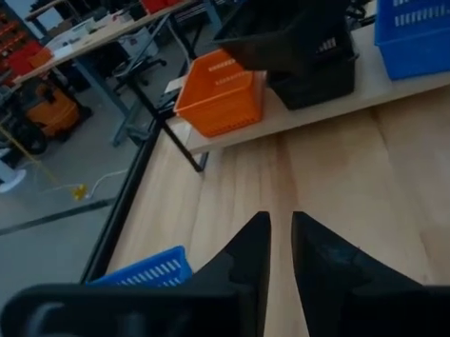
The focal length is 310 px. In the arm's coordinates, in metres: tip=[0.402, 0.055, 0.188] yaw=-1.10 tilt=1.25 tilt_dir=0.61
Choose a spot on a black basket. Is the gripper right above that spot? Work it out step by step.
Black basket: at (283, 43)
Spot straight below the gripper: below the image
Error right in the image ≈ 0.012 m
Error up in the image ≈ 0.224 m
Image right, in the arm's axes = (cos(yaw), sin(yaw)) = (cos(-1.10), sin(-1.10)) = (0.454, -0.891)
Image up, in the arm's axes = (-sin(yaw), cos(yaw)) = (0.891, 0.454)
Move = error right × image right + error up × image up = 0.012 × (0.454, -0.891) + 0.224 × (0.891, 0.454) = (0.205, 0.091) m
Target = tip + move = (0.402, 0.055) + (0.205, 0.091) = (0.607, 0.146) m
Length of the move = √(0.205² + 0.091²) = 0.224 m
Lined up (within 0.02 m)? 0.224 ≥ 0.02, so no
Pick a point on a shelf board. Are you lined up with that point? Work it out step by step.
Shelf board: at (379, 90)
Spot straight below the gripper: below the image
Error right in the image ≈ 0.097 m
Error up in the image ≈ 0.283 m
Image right, in the arm's axes = (cos(yaw), sin(yaw)) = (cos(-1.10), sin(-1.10)) = (0.454, -0.891)
Image up, in the arm's axes = (-sin(yaw), cos(yaw)) = (0.891, 0.454)
Move = error right × image right + error up × image up = 0.097 × (0.454, -0.891) + 0.283 × (0.891, 0.454) = (0.296, 0.042) m
Target = tip + move = (0.402, 0.055) + (0.296, 0.042) = (0.698, 0.097) m
Length of the move = √(0.296² + 0.042²) = 0.299 m
Lined up (within 0.02 m)? 0.299 ≥ 0.02, so no
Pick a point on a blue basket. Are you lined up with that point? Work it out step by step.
Blue basket: at (431, 31)
Spot straight below the gripper: below the image
Error right in the image ≈ 0.156 m
Error up in the image ≈ 0.269 m
Image right, in the arm's axes = (cos(yaw), sin(yaw)) = (cos(-1.10), sin(-1.10)) = (0.454, -0.891)
Image up, in the arm's axes = (-sin(yaw), cos(yaw)) = (0.891, 0.454)
Move = error right × image right + error up × image up = 0.156 × (0.454, -0.891) + 0.269 × (0.891, 0.454) = (0.311, -0.017) m
Target = tip + move = (0.402, 0.055) + (0.311, -0.017) = (0.713, 0.038) m
Length of the move = √(0.311² + (-0.017)²) = 0.311 m
Lined up (within 0.02 m)? 0.311 ≥ 0.02, so no
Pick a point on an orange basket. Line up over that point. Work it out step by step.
Orange basket: at (218, 105)
Spot straight below the gripper: below the image
Error right in the image ≈ -0.097 m
Error up in the image ≈ 0.293 m
Image right, in the arm's axes = (cos(yaw), sin(yaw)) = (cos(-1.10), sin(-1.10)) = (0.454, -0.891)
Image up, in the arm's axes = (-sin(yaw), cos(yaw)) = (0.891, 0.454)
Move = error right × image right + error up × image up = -0.097 × (0.454, -0.891) + 0.293 × (0.891, 0.454) = (0.217, 0.219) m
Target = tip + move = (0.402, 0.055) + (0.217, 0.219) = (0.619, 0.274) m
Length of the move = √(0.217² + 0.219²) = 0.308 m
Already lined up (within 0.02 m)? 0.308 ≥ 0.02, so no
